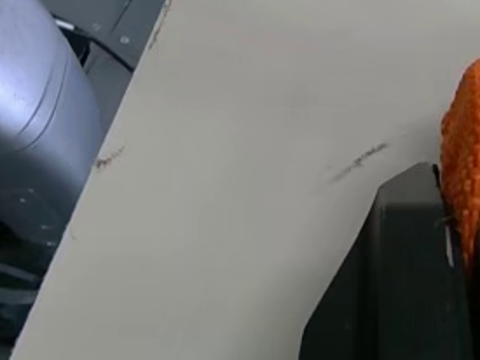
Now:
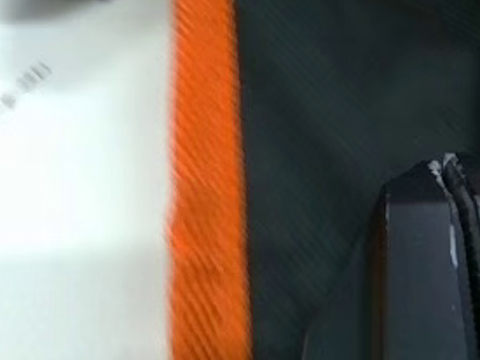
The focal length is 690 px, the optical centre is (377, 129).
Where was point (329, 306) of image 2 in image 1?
on the gripper
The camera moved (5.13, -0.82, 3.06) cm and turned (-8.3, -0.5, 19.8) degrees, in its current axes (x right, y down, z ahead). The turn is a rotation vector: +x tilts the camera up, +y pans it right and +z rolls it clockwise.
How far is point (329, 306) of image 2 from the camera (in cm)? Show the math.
Match in image 1: it moves with the camera, so can't triangulate
Depth ≈ 6.9 cm
